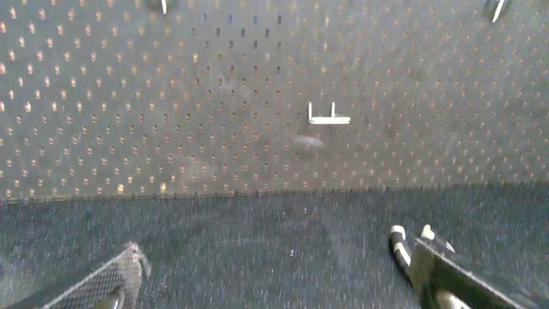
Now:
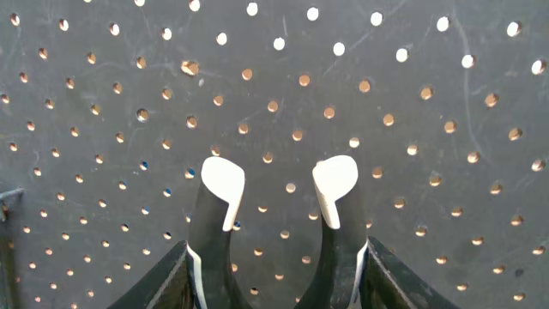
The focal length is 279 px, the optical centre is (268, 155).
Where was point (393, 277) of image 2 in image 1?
on the gripper
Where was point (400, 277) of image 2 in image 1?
on the gripper
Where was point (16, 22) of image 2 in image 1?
out of view
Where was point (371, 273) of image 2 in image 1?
on the gripper
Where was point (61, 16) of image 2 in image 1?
out of view
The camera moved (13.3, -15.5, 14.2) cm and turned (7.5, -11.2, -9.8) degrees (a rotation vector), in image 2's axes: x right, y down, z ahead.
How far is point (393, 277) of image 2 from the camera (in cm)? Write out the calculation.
Match in image 1: it moves with the camera, so can't triangulate
Depth ≈ 7.5 cm
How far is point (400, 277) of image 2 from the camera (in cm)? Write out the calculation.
Match in image 1: it moves with the camera, so can't triangulate
Depth ≈ 7.4 cm
